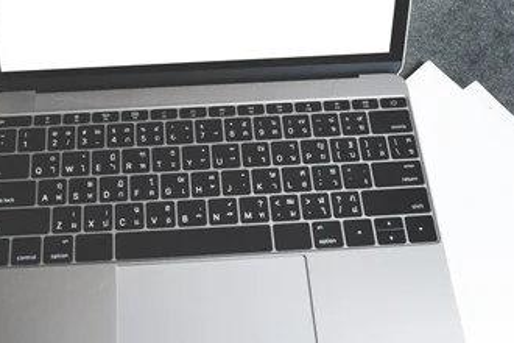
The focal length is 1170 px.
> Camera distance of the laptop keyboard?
Approximately 28.6 inches.
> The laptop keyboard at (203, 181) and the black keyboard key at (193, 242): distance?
Approximately 1.6 inches.
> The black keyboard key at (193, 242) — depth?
Approximately 27.8 inches.
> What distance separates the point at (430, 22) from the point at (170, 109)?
Approximately 7.8 inches.
